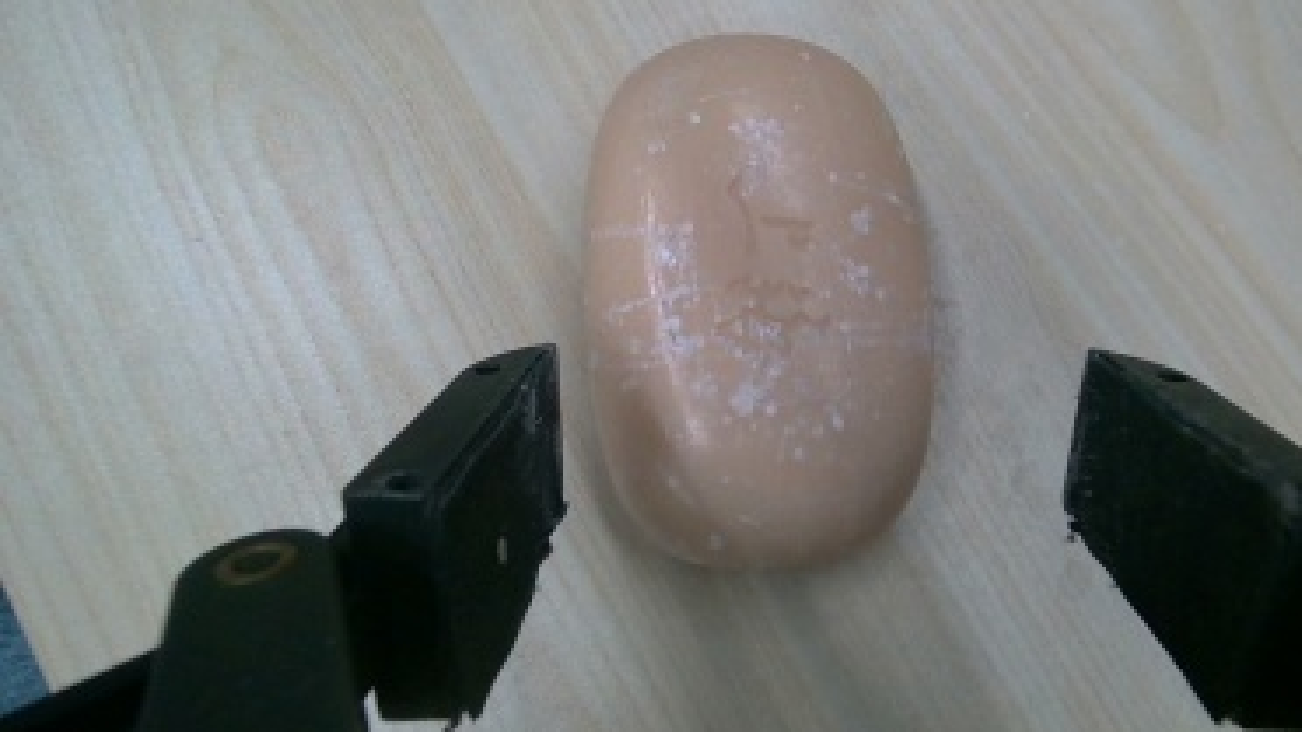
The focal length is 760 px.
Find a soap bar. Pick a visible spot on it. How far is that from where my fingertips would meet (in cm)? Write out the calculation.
Where the fingertips would meet: at (800, 380), depth ~ 11.2 cm
Soap bar: at (761, 274), depth ~ 11.8 cm
Ahead = object depth - fingertip depth = 11.8 - 11.2 = 0.6 cm
Right of the fingertips ~ -0.6 cm
Down from the fingertips ~ -1.6 cm
Distance = sqrt(ahead**2 + right**2 + down**2) = sqrt(0.6**2 + (-0.6)**2 + (-1.6)**2) = 1.8 cm
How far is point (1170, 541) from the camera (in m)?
0.077
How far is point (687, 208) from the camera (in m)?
0.120
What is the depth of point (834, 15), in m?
0.157
